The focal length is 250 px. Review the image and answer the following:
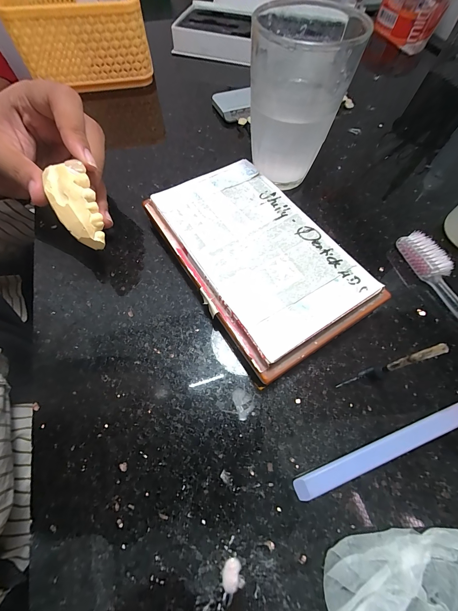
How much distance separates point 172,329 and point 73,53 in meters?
0.308

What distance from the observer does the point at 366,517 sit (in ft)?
0.382

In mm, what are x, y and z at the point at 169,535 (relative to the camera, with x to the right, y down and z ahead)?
(-27, 104, 113)

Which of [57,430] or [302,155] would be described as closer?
[57,430]

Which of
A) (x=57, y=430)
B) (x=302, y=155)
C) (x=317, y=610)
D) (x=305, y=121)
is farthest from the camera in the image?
(x=302, y=155)

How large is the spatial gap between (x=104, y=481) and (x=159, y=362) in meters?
0.061

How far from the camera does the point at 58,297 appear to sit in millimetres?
166

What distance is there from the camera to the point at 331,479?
0.120 metres

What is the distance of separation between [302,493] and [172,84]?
0.484 m

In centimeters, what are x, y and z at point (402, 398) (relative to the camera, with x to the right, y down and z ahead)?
(9.8, 5.2, 14.1)

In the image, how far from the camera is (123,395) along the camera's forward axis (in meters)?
0.139

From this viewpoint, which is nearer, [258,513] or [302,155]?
[258,513]

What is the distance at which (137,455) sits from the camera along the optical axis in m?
0.127

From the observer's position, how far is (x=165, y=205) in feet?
0.575

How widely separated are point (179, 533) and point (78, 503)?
0.163ft

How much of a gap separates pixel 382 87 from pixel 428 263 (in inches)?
17.01

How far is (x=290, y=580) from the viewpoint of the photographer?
107 mm

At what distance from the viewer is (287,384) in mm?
143

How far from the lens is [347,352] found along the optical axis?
0.152 metres

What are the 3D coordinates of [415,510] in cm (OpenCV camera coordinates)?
(8.8, 9.6, 11.8)

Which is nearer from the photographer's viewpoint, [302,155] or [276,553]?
[276,553]

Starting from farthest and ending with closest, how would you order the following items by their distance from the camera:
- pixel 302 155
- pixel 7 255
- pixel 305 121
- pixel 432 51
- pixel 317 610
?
1. pixel 432 51
2. pixel 7 255
3. pixel 302 155
4. pixel 305 121
5. pixel 317 610

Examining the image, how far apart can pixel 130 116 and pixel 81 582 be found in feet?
1.339
